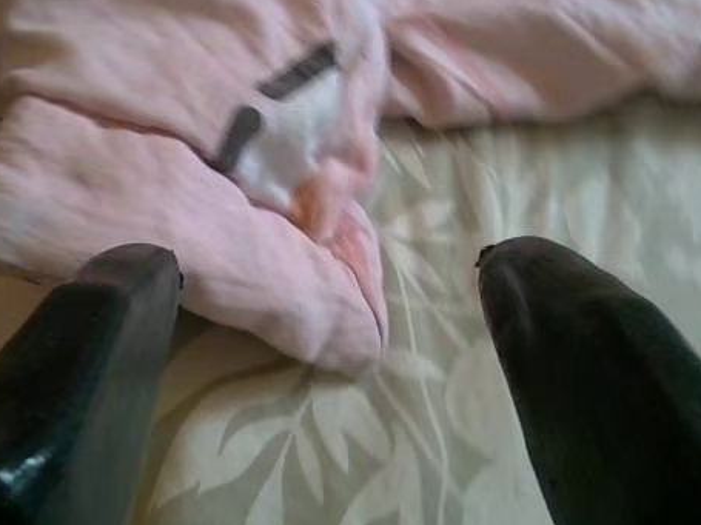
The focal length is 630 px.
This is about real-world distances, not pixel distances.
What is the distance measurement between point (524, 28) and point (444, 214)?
0.097 m

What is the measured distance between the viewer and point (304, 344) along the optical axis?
0.198 m

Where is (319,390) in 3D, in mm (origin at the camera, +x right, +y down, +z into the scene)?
(-12, 47, 230)

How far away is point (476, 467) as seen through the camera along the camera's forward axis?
0.244m

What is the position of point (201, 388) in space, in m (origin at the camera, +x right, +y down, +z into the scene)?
(-0.052, 0.044, 0.212)

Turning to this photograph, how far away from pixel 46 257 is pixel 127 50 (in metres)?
0.065

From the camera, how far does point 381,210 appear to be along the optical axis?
26.4cm

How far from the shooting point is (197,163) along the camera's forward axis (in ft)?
0.545

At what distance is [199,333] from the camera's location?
217mm

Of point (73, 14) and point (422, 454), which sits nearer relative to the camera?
point (73, 14)

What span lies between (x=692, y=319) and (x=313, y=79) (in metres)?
0.228

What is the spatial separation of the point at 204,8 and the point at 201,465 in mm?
149

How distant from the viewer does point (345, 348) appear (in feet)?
0.707

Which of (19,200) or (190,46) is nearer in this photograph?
(19,200)

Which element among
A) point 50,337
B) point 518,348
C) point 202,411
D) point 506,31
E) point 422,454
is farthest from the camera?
point 506,31

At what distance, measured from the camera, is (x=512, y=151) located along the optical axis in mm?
304

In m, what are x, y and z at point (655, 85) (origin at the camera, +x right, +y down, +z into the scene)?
(0.151, -0.089, 0.315)

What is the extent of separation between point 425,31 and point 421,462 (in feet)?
0.593

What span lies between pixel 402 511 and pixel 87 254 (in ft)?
0.492

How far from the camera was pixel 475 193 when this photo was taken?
28.7 centimetres

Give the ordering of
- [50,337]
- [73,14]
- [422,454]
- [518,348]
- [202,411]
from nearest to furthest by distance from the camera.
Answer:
[50,337]
[518,348]
[73,14]
[202,411]
[422,454]

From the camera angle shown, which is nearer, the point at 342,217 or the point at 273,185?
the point at 273,185

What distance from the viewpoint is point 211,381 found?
214mm
